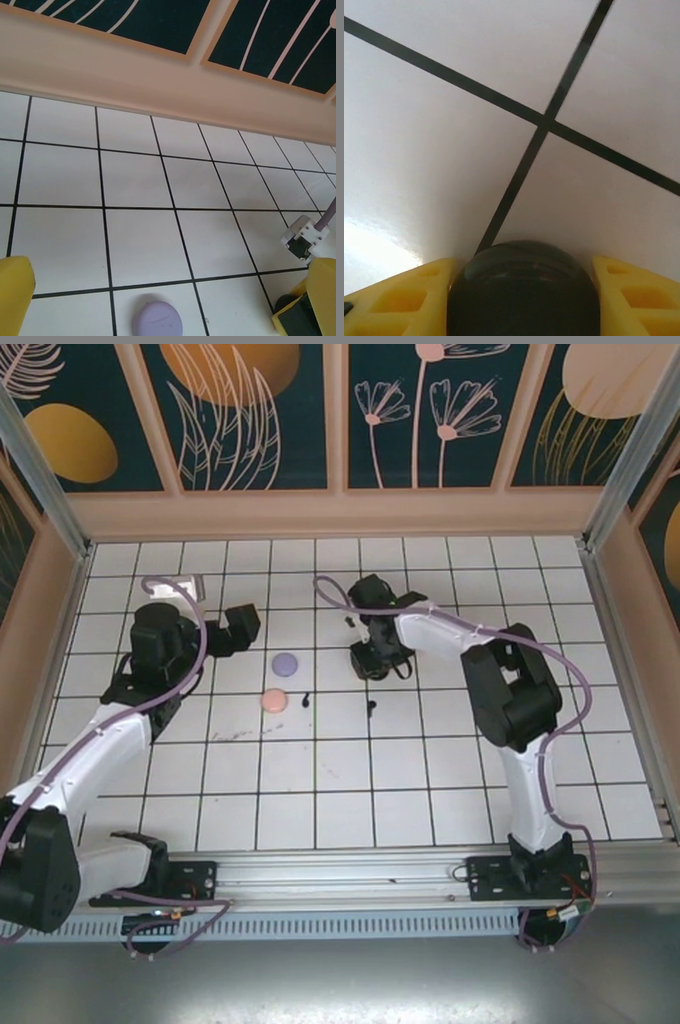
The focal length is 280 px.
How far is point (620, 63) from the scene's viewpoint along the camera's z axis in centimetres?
8.5

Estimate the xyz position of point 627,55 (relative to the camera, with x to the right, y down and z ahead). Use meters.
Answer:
(0.036, -0.035, 0.084)

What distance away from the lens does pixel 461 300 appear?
0.077 m

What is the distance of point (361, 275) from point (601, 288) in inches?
3.26

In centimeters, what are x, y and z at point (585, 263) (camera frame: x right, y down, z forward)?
(2.6, 3.4, 9.7)

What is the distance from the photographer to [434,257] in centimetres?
9.7

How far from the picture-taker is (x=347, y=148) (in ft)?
0.299

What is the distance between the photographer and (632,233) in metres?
0.094

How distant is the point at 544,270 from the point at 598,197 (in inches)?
1.27

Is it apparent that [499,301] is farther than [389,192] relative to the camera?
No

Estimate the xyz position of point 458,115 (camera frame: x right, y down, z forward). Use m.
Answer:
(-0.017, -0.017, 0.088)

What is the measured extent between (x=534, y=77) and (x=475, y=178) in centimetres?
3.7

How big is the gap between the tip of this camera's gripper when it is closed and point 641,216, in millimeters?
45

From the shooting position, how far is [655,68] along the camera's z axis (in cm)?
8.5

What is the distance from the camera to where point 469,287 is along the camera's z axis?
0.077 meters

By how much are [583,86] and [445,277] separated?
70mm

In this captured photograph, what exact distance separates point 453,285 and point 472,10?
83mm

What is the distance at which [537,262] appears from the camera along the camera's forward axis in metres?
0.077

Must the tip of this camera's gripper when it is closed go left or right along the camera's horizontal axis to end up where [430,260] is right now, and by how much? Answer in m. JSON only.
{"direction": "left", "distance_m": 0.032}

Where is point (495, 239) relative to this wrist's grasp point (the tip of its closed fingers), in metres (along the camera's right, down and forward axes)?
(-0.009, -0.011, 0.003)

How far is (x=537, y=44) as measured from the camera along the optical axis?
0.276ft

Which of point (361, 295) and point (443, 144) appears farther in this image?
point (443, 144)
